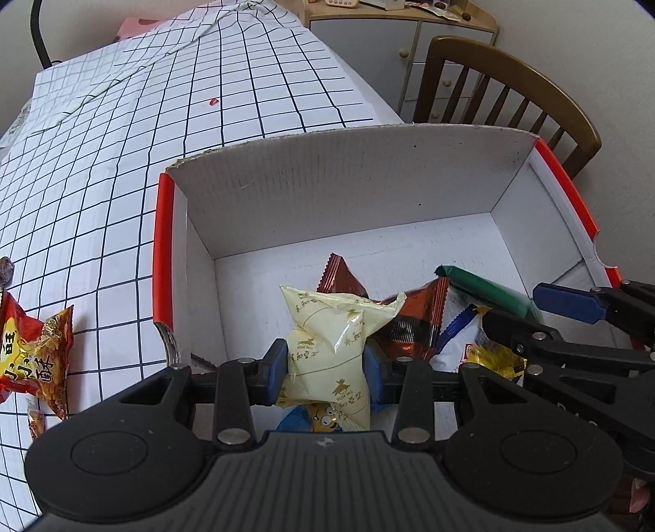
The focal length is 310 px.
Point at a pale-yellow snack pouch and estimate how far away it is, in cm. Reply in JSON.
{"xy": [328, 347], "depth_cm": 13.6}
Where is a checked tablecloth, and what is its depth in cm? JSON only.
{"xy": [164, 122], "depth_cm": 33.6}
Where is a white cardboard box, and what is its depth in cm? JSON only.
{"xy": [348, 180], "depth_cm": 20.3}
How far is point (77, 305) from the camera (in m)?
0.22
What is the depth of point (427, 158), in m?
0.20
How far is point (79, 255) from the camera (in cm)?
24.7
